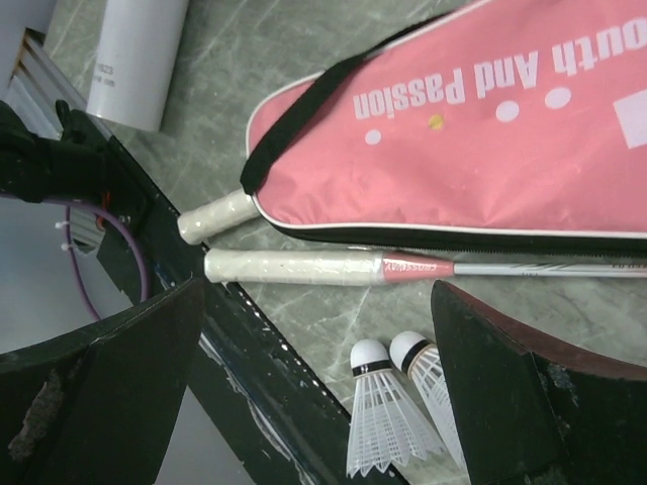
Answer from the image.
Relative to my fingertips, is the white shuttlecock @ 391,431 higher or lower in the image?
The white shuttlecock @ 391,431 is lower in the image.
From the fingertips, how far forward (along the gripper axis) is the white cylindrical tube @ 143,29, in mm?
Close to 278 millimetres.
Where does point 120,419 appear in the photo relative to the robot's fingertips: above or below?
Point 120,419 appears below the robot's fingertips in the photo.
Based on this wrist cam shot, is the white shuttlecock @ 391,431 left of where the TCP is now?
no
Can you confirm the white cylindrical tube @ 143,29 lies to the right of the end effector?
no
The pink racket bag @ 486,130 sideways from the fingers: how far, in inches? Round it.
It comes to 4 inches to the right.
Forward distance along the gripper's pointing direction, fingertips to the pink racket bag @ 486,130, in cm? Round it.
The pink racket bag @ 486,130: 10 centimetres.
